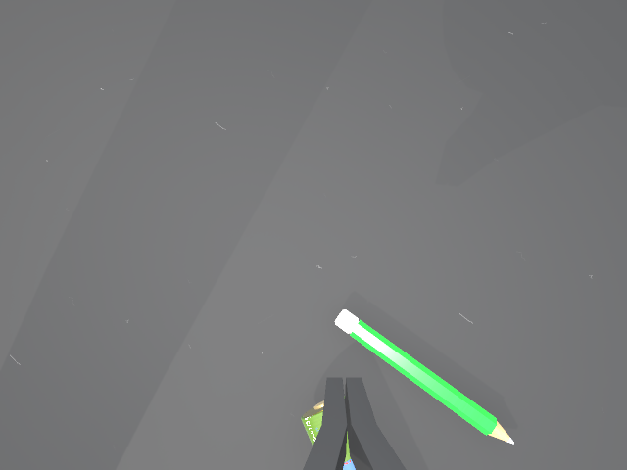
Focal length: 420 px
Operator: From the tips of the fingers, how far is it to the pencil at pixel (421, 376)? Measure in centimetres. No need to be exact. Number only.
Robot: 7
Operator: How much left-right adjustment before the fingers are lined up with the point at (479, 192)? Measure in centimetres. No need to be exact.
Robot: right: 7
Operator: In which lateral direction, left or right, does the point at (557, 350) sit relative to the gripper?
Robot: right
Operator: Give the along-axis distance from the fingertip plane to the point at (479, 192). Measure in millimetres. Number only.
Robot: 93
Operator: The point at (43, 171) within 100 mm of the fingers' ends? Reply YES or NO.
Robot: NO
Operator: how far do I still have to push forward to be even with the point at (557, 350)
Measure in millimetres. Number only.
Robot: 51
